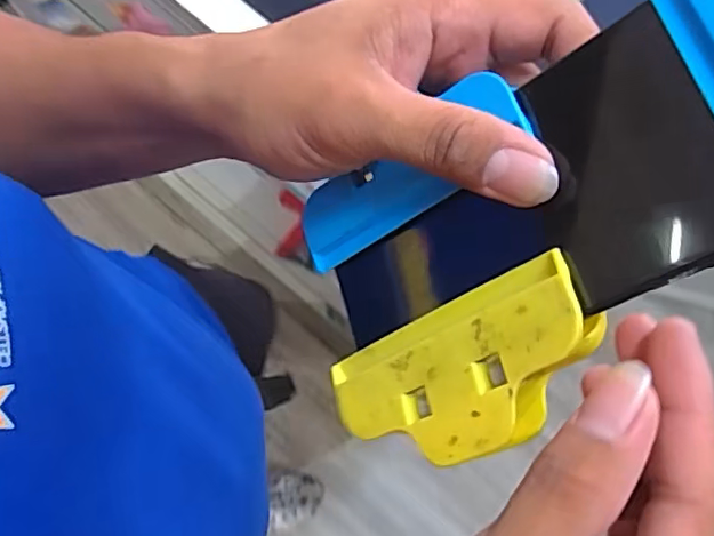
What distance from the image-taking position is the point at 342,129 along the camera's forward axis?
192 millimetres

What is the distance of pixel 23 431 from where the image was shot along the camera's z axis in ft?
0.68

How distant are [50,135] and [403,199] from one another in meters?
0.18

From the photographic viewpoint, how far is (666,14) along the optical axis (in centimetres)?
16.3

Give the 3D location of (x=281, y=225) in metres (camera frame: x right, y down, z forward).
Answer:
(-0.127, -0.074, 1.115)

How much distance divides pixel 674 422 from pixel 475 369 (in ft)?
0.19

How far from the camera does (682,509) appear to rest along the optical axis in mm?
152

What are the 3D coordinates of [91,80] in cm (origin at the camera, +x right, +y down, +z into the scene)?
(-10.9, -7.8, 27.2)

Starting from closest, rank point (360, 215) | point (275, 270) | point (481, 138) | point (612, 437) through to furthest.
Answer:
point (612, 437) → point (481, 138) → point (360, 215) → point (275, 270)

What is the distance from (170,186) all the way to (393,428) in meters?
1.29

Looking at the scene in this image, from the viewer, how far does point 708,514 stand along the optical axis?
0.489ft

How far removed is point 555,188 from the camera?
0.587ft

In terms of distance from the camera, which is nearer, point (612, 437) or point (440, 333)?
point (612, 437)

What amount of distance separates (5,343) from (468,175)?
0.15 metres

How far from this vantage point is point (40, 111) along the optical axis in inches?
11.46

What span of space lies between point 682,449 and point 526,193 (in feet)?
0.26

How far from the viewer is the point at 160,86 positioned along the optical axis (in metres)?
0.24

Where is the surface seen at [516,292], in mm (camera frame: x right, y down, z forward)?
(48, 7, 187)

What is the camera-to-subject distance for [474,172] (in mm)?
186

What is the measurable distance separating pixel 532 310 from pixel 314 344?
1.19 meters

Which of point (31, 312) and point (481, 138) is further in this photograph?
point (31, 312)

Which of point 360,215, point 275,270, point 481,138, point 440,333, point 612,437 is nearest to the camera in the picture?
point 612,437

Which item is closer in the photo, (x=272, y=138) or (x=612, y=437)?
(x=612, y=437)
